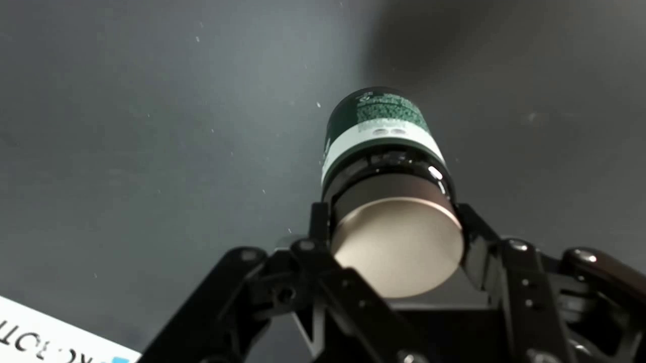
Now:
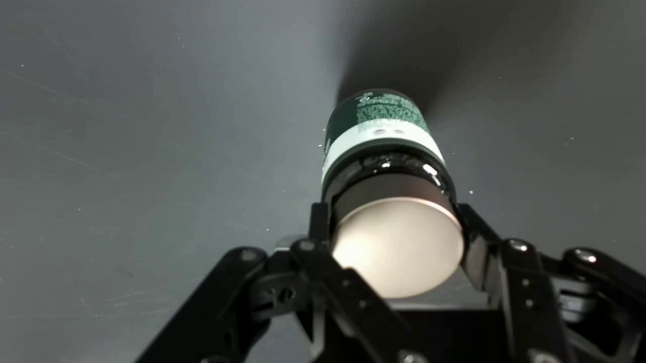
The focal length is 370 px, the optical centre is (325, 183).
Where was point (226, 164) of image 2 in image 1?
[113, 47]
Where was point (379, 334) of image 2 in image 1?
on the gripper
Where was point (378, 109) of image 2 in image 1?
moved
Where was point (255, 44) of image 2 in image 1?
out of view
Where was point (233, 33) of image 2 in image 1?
out of view
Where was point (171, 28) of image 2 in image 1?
out of view
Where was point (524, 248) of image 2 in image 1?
on the gripper
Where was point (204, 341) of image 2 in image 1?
on the gripper
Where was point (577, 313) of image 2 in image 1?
on the gripper
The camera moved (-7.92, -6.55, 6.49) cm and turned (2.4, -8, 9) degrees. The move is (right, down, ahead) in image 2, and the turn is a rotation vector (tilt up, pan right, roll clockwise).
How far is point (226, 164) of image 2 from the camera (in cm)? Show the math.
Same point in image 1: (113, 47)
Lens distortion: small
Corrected for the turn = (113, 47) rotated by (-2.4, 8, -9) degrees = (163, 101)
Parallax in x = 163 − 226 = -63 px
Pixels from centre = 163 − 325 = -162 px
Depth = (focal length × move right − pixels from centre × move ahead) / parallax = (370 × (-7.92) − (-162) × 6.49) / (-63) = (-2930.4 − (-1051.38)) / (-63) = -1879.02 / (-63) = 29.8 cm
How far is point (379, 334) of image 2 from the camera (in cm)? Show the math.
Same point in image 1: it moves with the camera, so can't triangulate
Estimated depth ≈ 7.6 cm
